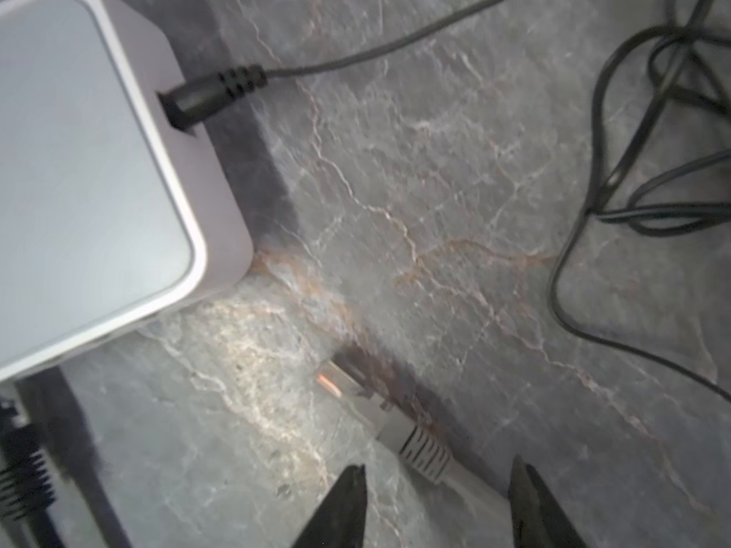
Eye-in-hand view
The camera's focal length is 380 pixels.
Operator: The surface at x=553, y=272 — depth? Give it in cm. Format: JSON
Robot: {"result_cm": 9.6}
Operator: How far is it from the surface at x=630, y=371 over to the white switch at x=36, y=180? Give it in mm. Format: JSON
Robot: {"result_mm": 154}
